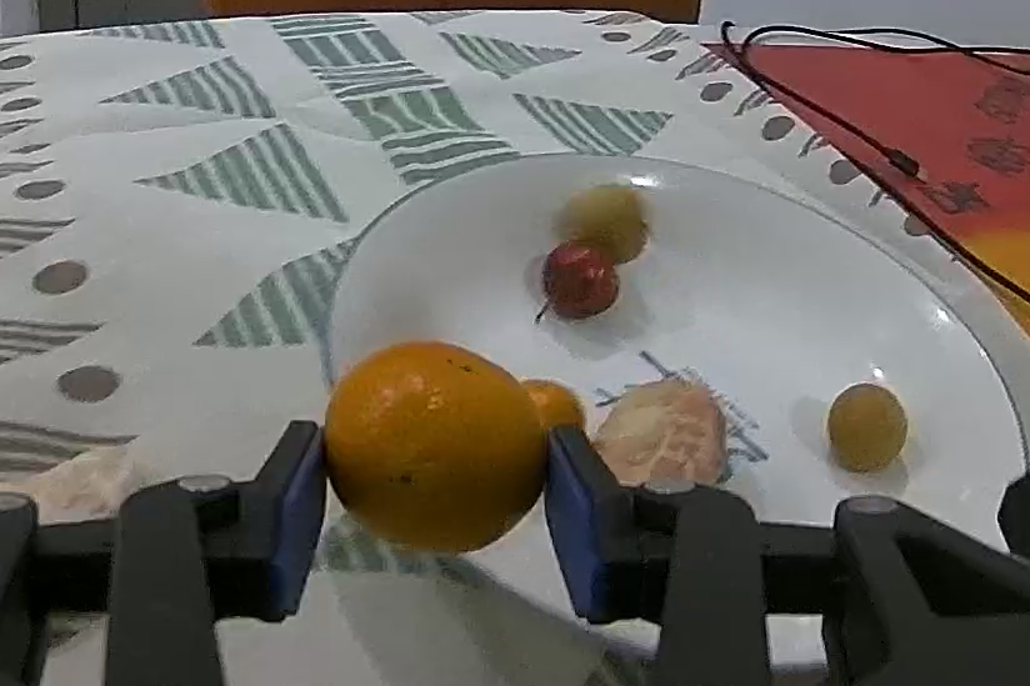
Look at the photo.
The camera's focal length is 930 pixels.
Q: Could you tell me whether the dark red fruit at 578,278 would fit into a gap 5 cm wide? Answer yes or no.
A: Yes.
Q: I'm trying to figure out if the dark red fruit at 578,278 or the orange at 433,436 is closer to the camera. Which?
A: orange
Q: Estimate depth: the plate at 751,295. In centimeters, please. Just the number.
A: 31.4
